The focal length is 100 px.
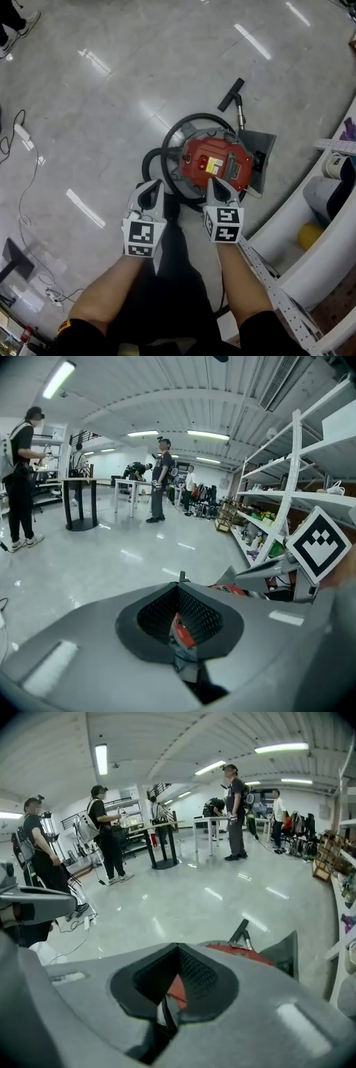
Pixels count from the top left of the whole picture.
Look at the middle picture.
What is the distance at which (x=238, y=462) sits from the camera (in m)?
4.288

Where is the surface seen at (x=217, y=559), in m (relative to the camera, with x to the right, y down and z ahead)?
(0.528, 0.343, 1.349)

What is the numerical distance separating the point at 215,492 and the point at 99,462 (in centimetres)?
652.4

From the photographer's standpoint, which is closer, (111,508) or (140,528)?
(140,528)

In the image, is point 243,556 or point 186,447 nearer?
point 243,556

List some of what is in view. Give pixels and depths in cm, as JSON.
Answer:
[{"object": "vacuum", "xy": [233, 589], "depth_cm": 38.1}]

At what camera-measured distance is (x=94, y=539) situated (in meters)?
1.143

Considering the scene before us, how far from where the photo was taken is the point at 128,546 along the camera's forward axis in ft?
3.919

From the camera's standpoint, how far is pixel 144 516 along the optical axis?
2344 millimetres

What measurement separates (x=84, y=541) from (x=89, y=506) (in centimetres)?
176.5

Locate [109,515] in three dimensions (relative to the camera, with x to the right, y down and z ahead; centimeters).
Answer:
(-144.2, -38.5, 196.4)

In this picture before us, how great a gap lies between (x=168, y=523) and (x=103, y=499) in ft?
9.502

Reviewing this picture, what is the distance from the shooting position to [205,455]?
447.5cm

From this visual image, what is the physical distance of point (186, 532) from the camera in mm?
1989

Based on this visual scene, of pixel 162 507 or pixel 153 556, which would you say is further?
pixel 162 507

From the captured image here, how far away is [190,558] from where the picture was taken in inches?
49.86

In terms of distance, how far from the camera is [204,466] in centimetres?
501.3

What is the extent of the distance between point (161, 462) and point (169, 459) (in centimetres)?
14.8
